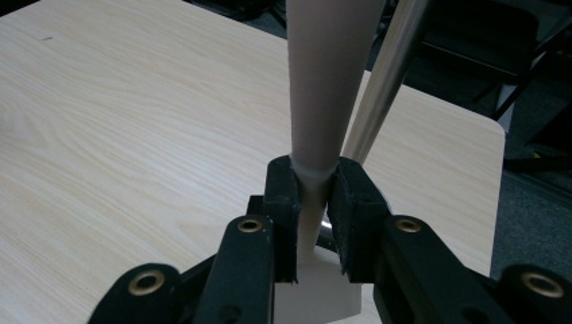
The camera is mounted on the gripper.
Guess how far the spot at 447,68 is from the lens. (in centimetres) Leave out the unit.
153.6

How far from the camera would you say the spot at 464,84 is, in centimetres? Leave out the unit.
147.1

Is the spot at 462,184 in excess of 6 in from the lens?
yes

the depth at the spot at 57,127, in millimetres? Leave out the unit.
367

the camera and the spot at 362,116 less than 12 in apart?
yes

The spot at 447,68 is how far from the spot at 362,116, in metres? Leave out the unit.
1.638

